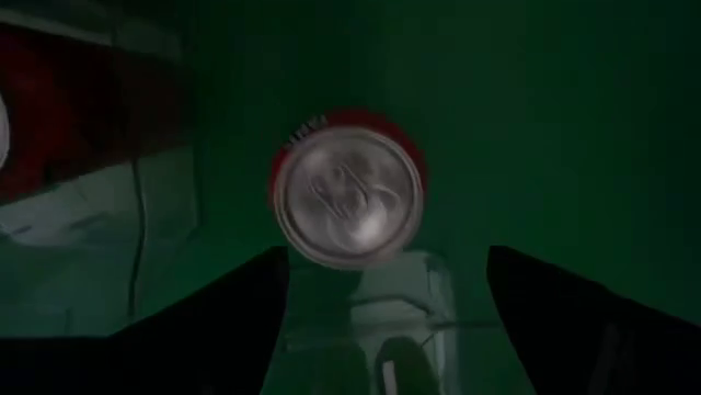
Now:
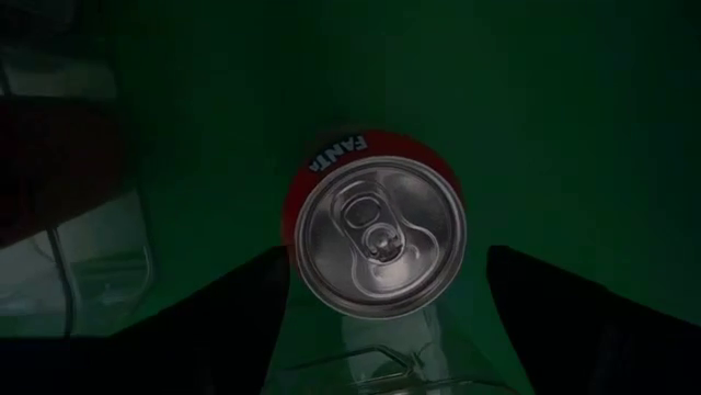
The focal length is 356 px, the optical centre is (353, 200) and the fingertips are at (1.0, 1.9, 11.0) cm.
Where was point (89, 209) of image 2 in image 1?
[161, 150]
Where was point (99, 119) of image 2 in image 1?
[173, 73]
